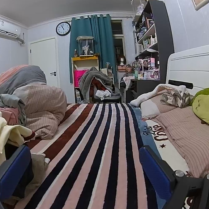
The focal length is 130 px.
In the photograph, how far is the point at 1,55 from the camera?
2006mm

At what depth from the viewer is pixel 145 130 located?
2.545 feet

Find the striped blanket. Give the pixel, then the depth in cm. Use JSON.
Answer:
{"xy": [92, 155], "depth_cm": 53.1}

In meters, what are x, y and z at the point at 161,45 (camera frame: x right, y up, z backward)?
(0.794, 0.779, -1.478)

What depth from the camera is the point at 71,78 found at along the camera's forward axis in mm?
3112

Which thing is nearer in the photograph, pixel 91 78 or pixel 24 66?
pixel 24 66

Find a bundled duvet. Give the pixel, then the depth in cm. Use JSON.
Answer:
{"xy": [35, 102], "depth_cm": 71.3}

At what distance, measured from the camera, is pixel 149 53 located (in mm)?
2194

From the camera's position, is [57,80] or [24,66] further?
[57,80]

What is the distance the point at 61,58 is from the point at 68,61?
0.678ft

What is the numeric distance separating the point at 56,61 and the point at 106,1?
200.5 centimetres

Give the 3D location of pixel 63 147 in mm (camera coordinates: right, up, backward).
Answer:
(-196, -212, -589)

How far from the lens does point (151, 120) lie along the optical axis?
936 mm

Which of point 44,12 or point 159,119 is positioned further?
point 44,12

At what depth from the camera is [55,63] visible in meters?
3.090

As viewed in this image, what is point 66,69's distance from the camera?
3107mm

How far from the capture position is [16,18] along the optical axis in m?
2.109

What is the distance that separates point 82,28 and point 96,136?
2.971m

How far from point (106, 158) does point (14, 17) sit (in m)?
3.565
